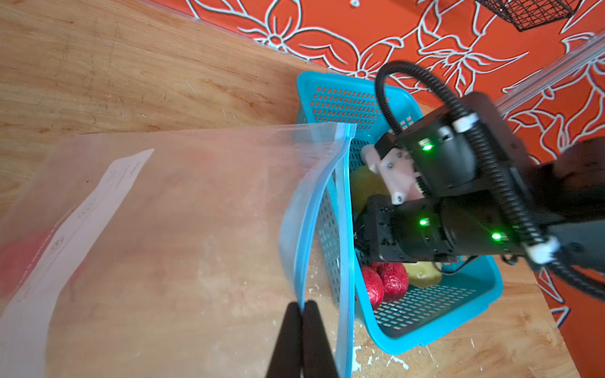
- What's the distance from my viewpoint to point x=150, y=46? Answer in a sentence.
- The estimated depth of point x=150, y=46 from the camera is 40.0 cm.
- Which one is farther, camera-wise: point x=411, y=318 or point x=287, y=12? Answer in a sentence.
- In terms of distance to the camera, between point x=411, y=318 and point x=287, y=12 the larger belongs to point x=287, y=12.
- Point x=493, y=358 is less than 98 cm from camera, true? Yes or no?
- Yes.
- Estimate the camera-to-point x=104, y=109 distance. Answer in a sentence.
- Point x=104, y=109 has a depth from the camera of 33.4 cm.
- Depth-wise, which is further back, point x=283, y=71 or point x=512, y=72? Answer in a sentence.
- Of point x=283, y=71 and point x=512, y=72, the one farther from the camera is point x=512, y=72.
